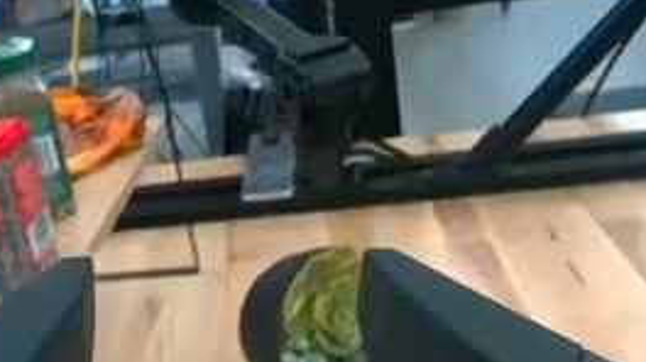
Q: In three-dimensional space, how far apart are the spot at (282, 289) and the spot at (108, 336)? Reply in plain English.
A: Somewhere around 19.7 cm.
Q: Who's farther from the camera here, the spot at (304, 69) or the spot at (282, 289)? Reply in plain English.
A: It would be the spot at (304, 69).
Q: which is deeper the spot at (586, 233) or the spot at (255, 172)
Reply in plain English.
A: It would be the spot at (255, 172).
